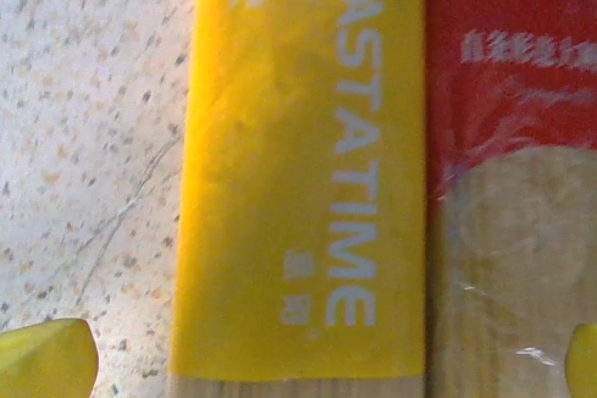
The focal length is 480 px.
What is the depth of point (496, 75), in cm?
16.8
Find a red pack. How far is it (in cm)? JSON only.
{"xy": [530, 126], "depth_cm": 16.6}
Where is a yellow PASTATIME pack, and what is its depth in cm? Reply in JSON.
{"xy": [299, 199], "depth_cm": 15.0}
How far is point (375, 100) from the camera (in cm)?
15.9
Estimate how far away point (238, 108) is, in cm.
15.5
